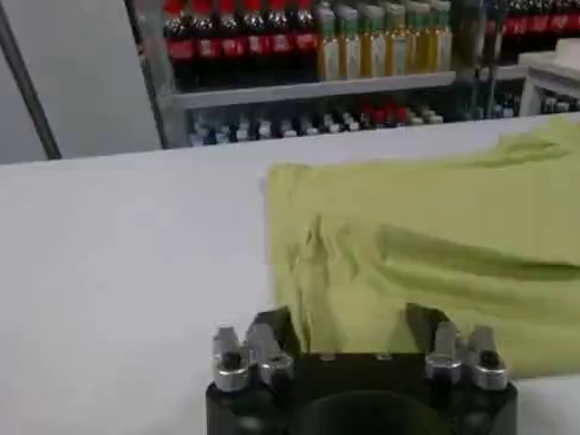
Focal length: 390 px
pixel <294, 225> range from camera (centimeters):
34.0
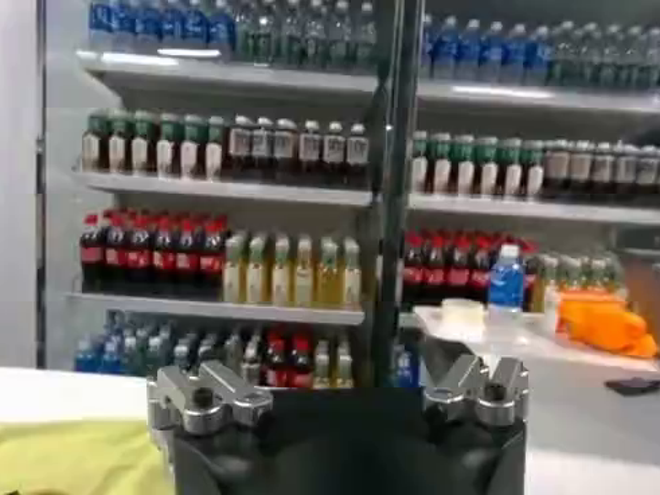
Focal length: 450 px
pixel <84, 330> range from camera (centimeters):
153.5
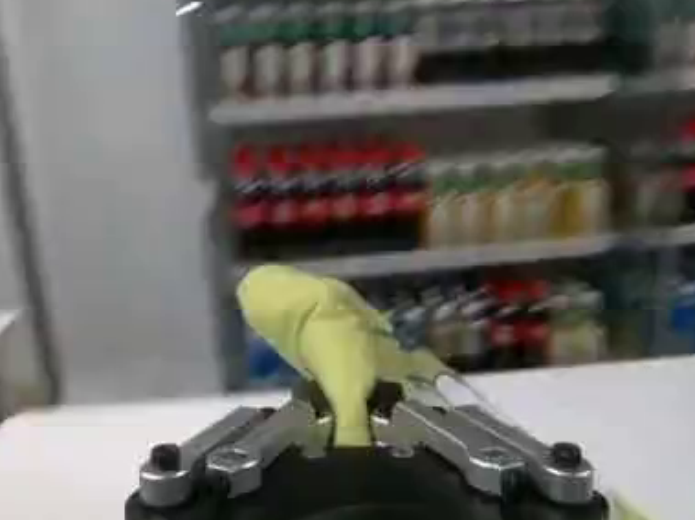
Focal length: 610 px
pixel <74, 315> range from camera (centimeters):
190.9
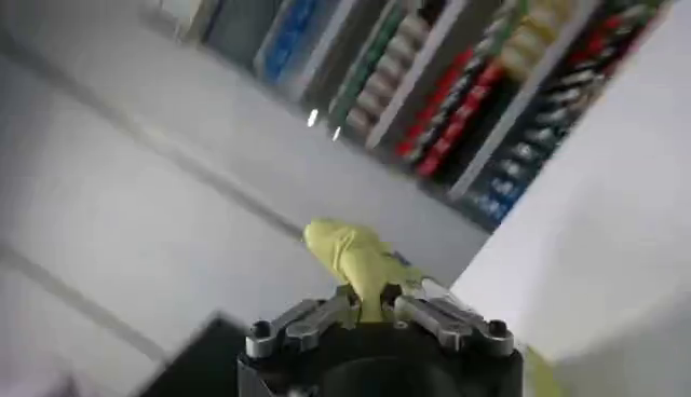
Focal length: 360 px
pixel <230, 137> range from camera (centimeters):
194.9
